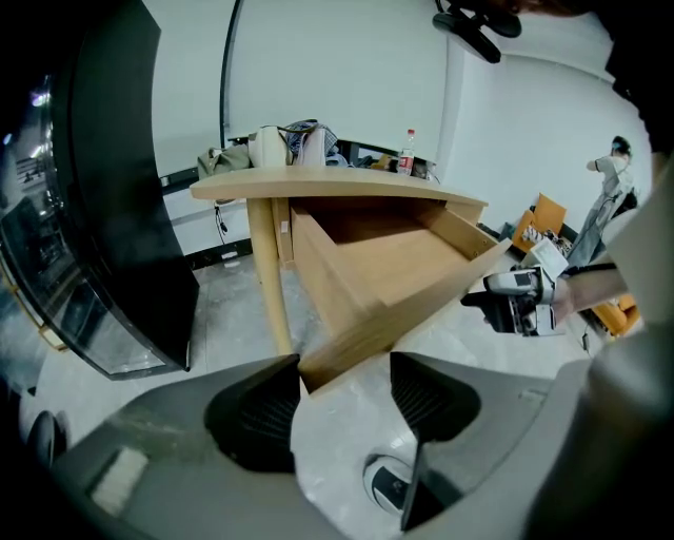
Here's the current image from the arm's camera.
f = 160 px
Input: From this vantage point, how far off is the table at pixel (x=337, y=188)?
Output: roughly 0.153 m
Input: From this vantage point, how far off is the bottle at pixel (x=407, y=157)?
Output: roughly 0.614 m
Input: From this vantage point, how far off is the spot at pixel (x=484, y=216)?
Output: roughly 1.677 m
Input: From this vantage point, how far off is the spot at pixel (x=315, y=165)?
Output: roughly 0.659 m
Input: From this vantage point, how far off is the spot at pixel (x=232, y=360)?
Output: roughly 0.385 m
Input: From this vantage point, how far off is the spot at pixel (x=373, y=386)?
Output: roughly 0.374 m
